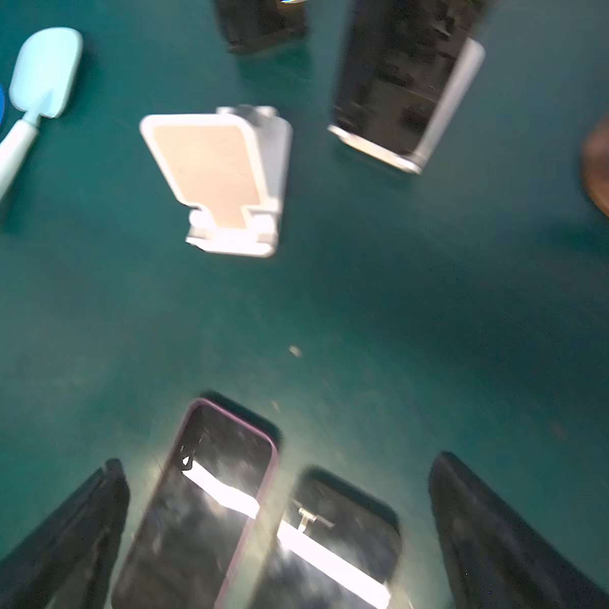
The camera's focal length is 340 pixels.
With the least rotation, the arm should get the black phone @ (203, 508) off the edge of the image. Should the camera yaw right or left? right
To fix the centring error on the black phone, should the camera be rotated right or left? left
